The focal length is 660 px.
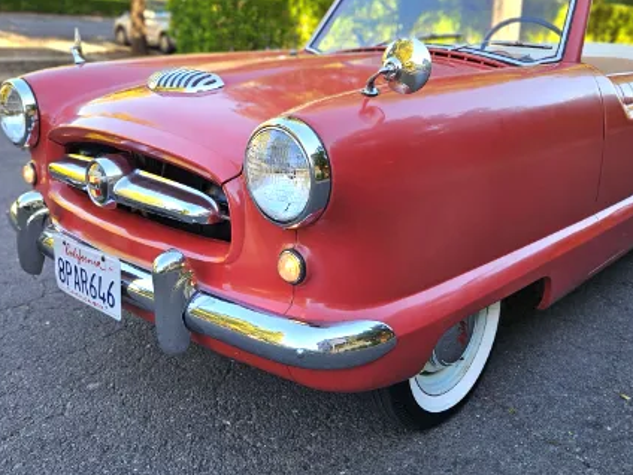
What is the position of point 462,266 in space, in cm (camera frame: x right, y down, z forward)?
(43, 9, 196)

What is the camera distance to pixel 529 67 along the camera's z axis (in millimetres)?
2427

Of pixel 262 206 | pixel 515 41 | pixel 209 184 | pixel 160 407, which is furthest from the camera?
pixel 515 41

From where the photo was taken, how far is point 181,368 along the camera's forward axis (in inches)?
102

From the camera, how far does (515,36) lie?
2.94 meters

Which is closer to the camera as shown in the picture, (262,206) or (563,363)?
(262,206)

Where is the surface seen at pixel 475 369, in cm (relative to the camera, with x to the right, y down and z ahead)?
(56, 47, 234)

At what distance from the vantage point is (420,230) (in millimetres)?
1806

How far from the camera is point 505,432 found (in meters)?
2.20

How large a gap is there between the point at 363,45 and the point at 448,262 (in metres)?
1.68

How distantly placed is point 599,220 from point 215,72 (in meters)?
1.61

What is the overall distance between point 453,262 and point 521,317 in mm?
1196

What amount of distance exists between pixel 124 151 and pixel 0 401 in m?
0.96

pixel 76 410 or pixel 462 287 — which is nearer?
pixel 462 287

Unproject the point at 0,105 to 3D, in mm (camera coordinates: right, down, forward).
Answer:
(-1192, -504, 2592)

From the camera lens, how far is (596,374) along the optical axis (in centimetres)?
255

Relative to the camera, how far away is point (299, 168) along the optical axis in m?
1.61

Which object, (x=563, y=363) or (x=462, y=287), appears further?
(x=563, y=363)

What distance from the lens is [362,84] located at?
2.25 m

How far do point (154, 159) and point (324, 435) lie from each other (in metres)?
1.04

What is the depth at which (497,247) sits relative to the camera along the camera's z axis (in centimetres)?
207

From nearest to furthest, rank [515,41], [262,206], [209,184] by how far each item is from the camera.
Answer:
[262,206] < [209,184] < [515,41]

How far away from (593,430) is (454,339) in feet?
1.83
